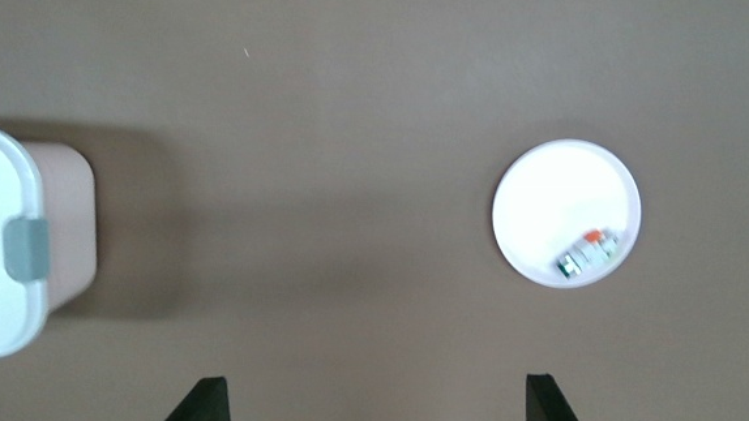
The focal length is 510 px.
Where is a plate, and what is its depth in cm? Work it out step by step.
Position in the image: (565, 214)
Edges: (492, 214), (641, 214)
Size in pixels = 641 - 492 = 149 px
Real size ≈ 18.7 cm
Depth = focal length · real size / size in pixels = 510 · 18.7 / 149 = 64.0 cm
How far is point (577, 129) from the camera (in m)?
0.629
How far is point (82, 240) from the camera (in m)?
0.607
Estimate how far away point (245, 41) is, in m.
0.616
